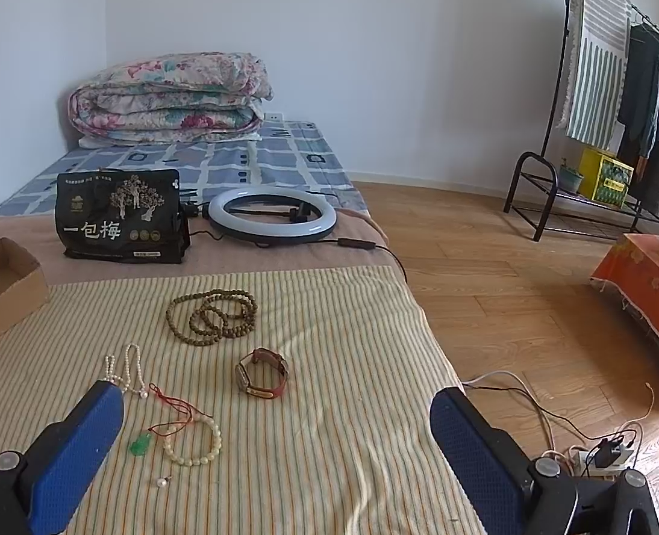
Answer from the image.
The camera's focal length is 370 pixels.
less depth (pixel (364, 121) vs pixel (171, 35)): pixel (171, 35)
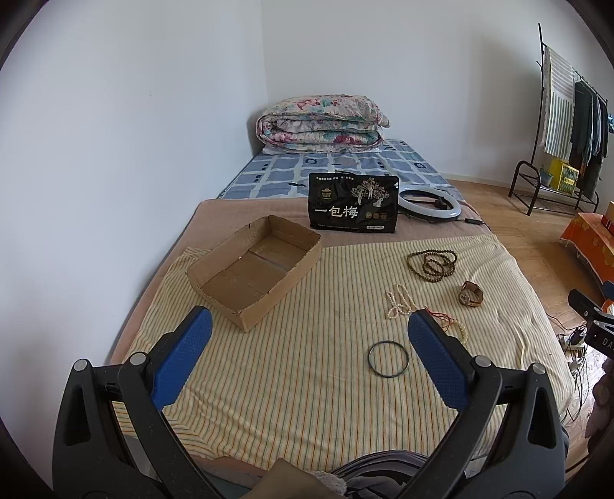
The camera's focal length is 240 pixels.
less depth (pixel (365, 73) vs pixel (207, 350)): pixel (207, 350)
